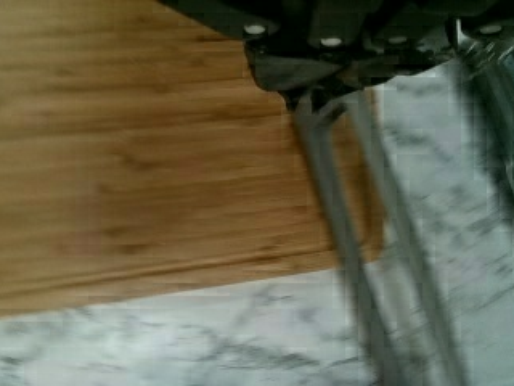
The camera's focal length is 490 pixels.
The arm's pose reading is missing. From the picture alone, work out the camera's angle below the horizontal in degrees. 71°
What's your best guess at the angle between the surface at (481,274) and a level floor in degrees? 0°
